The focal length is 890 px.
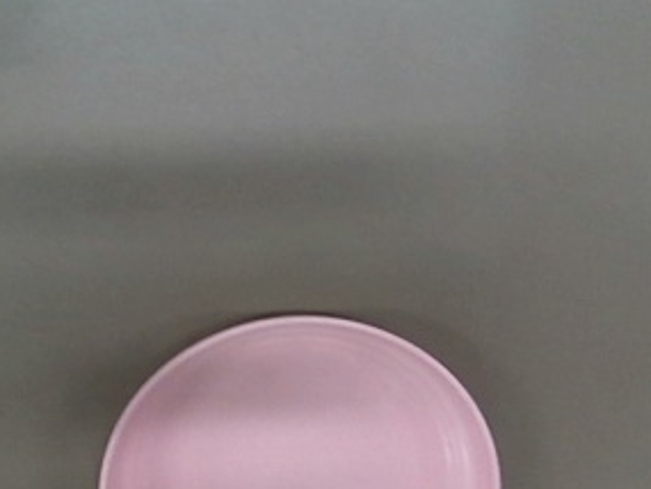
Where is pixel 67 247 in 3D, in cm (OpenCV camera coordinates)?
(-12.2, 0.2, 41.2)

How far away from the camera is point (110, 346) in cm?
42.5

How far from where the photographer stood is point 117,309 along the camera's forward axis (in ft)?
1.381

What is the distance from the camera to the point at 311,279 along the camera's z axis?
428mm

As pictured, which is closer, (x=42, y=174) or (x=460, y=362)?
(x=42, y=174)

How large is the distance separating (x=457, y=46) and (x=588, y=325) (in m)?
0.152

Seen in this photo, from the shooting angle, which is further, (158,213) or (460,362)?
(460,362)

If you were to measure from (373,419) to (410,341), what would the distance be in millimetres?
44

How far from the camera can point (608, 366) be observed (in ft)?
1.486

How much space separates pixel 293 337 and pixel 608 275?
0.516 ft

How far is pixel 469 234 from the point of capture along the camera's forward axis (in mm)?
430

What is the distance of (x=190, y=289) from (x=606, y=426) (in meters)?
0.226

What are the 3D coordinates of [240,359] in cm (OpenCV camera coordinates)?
(-4.2, 5.7, 43.0)

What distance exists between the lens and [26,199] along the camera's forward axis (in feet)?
1.328

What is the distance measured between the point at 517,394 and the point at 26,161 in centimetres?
26.5

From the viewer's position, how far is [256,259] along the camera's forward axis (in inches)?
16.63

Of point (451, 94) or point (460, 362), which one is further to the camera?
point (460, 362)

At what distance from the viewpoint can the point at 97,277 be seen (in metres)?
0.416

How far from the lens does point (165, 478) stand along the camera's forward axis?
43.9 centimetres

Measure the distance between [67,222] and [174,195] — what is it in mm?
52

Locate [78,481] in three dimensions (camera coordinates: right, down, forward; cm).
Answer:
(-12.7, 12.1, 43.9)
